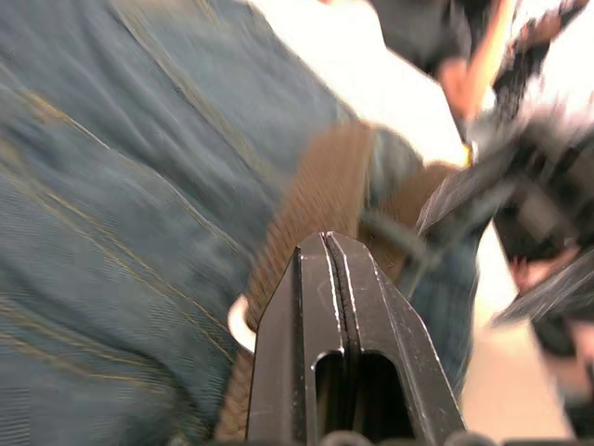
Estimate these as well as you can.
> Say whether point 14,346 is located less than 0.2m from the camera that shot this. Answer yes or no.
Yes.
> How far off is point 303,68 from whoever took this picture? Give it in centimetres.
36.5cm.
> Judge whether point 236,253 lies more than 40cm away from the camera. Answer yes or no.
No.
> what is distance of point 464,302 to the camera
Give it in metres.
0.188m.
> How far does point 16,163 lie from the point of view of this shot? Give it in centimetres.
13.8cm.
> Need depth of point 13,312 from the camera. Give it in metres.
0.108m.
